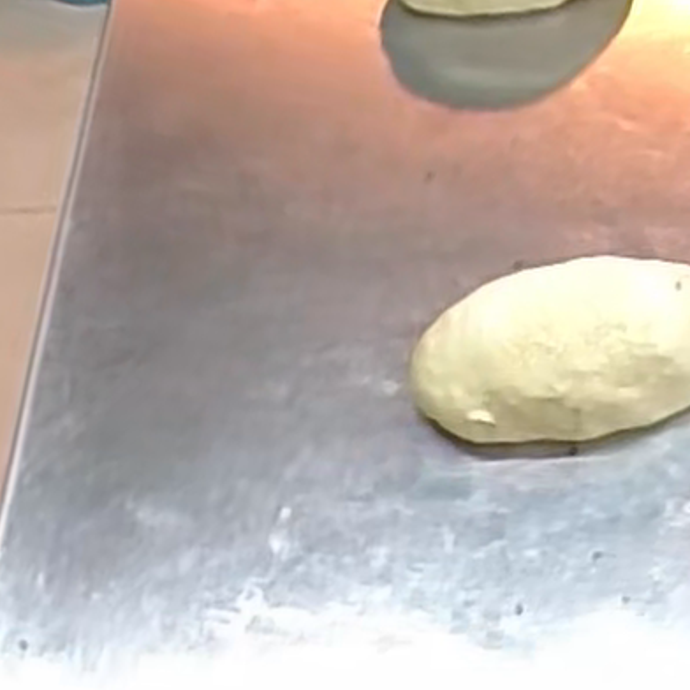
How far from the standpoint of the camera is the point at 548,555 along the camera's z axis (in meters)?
0.432

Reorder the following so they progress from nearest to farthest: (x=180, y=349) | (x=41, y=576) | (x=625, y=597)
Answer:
(x=625, y=597), (x=41, y=576), (x=180, y=349)

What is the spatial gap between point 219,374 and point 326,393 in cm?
4.1

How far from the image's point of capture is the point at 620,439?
17.70 inches

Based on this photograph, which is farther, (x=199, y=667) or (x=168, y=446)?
(x=168, y=446)

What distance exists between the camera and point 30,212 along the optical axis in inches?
71.42

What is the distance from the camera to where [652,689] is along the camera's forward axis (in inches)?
15.95

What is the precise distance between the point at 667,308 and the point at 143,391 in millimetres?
188

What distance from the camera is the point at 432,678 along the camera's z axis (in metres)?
0.423

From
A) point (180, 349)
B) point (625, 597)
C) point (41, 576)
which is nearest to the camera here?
point (625, 597)

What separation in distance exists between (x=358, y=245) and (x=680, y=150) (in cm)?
12.7

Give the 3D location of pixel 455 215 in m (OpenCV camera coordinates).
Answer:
(0.042, -0.049, 0.523)

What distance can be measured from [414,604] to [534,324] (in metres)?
0.097

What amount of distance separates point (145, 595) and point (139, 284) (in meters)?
0.131

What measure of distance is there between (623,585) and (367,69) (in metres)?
0.263

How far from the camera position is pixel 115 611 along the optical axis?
45.0 centimetres

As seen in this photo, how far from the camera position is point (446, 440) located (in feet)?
1.513

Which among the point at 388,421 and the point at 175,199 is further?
the point at 175,199

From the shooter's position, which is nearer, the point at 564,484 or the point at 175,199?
the point at 564,484

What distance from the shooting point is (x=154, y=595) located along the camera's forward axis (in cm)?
45.0

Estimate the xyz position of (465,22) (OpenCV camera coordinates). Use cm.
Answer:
(5.1, -13.4, 58.4)

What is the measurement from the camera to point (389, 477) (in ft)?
1.503

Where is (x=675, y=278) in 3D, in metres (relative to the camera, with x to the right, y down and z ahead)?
(0.107, -0.022, 0.439)
